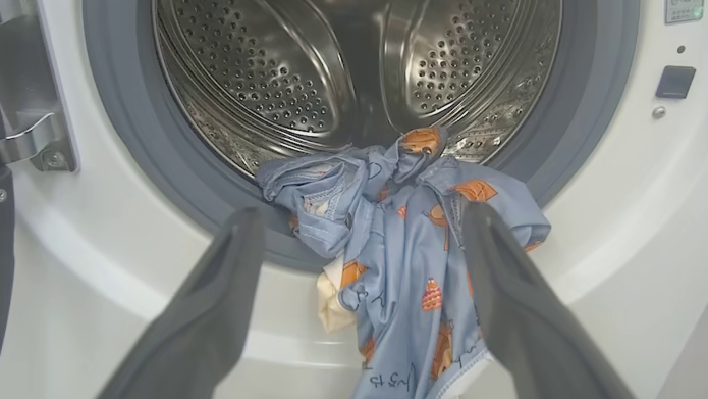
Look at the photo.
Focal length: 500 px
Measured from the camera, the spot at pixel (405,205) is 367 mm away.
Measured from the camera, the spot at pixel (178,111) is 342 mm away.
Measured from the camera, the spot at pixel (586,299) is 389 mm away.
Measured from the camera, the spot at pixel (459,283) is 340 mm away.
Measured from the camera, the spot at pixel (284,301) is 395 mm away.
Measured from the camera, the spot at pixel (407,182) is 408 mm away.
